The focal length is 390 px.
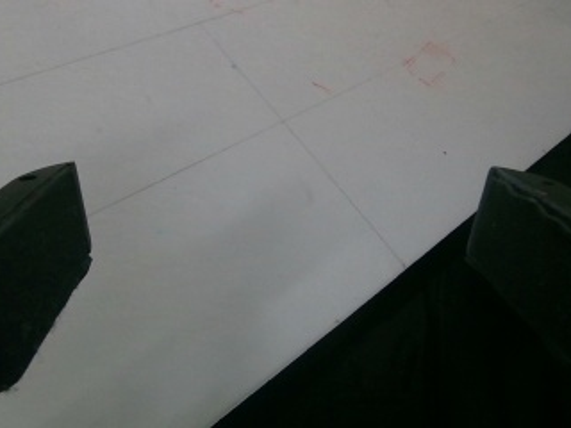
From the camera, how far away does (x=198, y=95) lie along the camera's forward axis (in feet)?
0.73

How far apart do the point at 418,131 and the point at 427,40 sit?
0.312 ft

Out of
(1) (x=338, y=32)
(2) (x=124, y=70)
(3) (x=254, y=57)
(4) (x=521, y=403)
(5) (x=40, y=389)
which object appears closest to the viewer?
(5) (x=40, y=389)

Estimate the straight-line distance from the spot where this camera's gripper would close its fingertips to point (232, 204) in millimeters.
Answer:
93

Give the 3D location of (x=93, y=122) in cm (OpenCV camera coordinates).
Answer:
(-10.2, -4.9, 19.7)

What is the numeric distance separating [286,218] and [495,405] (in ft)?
0.44

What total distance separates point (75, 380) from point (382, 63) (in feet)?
0.87

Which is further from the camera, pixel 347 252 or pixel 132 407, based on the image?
pixel 347 252

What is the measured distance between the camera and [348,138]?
23.9cm

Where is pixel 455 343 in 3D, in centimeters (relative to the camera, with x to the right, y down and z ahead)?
(8.7, 6.7, 20.7)

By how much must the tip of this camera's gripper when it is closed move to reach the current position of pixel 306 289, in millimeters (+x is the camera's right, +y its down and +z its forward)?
(13, 41, 80)

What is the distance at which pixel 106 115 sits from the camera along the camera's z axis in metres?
0.20

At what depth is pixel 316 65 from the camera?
261 mm

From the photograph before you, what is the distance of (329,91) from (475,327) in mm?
162

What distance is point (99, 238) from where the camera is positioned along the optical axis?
0.17 meters

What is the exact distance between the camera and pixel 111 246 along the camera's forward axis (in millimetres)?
171

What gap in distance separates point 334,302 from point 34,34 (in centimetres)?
22.5

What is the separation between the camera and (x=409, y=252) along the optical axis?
8.39 inches

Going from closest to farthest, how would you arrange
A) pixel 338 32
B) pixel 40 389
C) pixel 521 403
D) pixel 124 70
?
pixel 40 389, pixel 521 403, pixel 124 70, pixel 338 32

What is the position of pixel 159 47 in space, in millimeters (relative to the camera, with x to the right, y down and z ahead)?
(-78, -103, 232)

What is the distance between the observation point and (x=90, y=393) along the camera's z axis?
14.4 centimetres

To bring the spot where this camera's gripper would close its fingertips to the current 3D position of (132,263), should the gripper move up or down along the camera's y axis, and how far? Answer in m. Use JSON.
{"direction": "down", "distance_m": 0.027}

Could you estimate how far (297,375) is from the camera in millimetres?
172

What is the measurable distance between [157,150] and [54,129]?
0.05 meters

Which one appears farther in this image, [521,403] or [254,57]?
[254,57]

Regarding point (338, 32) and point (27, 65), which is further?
point (338, 32)

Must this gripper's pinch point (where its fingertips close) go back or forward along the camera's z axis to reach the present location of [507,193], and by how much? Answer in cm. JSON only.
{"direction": "back", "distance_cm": 2.8}
